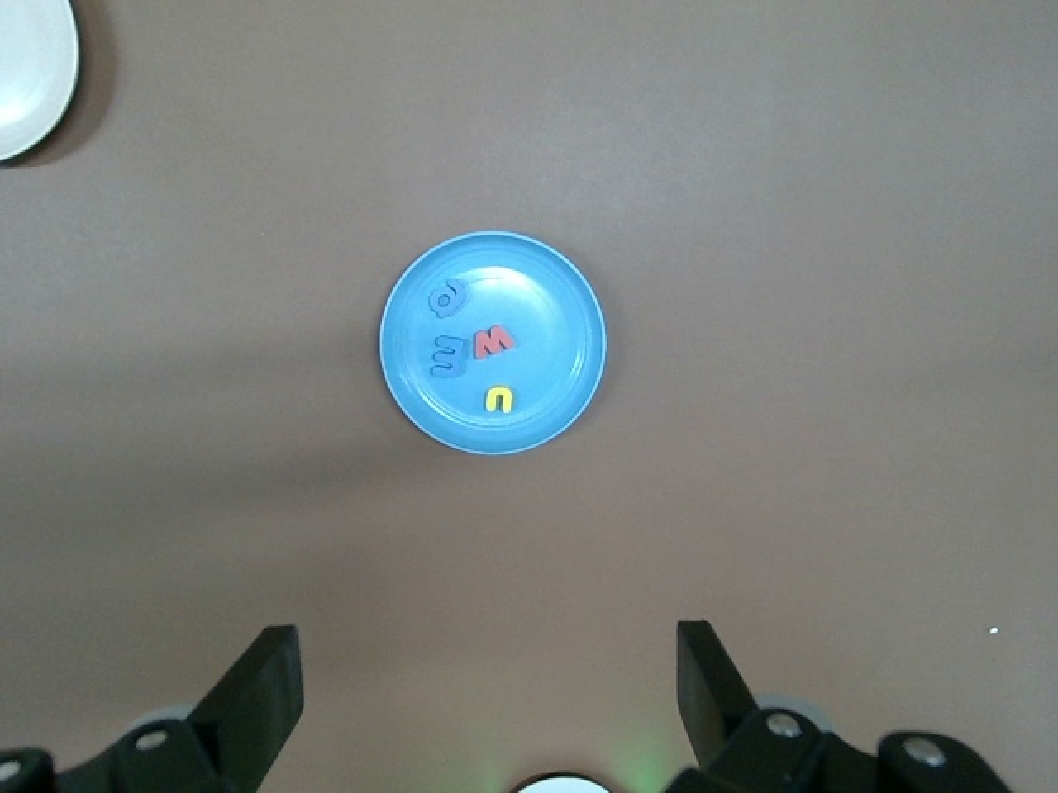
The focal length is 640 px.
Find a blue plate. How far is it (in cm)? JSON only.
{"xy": [493, 329], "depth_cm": 57.3}
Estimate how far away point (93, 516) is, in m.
0.598
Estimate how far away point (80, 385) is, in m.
0.569
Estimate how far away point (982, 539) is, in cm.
66.0
